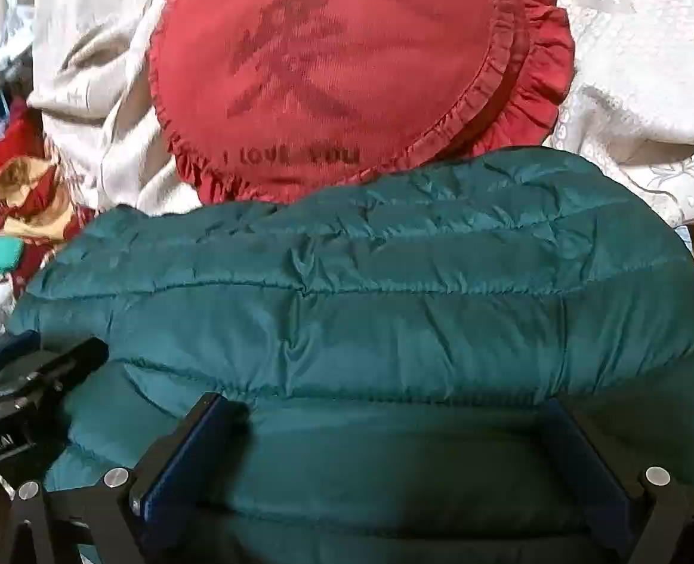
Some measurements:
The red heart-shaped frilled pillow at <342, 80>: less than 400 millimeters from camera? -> Yes.
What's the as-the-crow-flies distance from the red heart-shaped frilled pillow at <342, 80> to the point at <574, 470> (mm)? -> 294 millimeters.
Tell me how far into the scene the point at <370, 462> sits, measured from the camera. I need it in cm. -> 8.3 centimeters.
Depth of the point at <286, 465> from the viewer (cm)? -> 8.8 centimeters.
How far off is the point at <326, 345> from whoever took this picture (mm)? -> 108 millimeters.
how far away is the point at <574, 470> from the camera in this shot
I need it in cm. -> 6.9 centimeters.
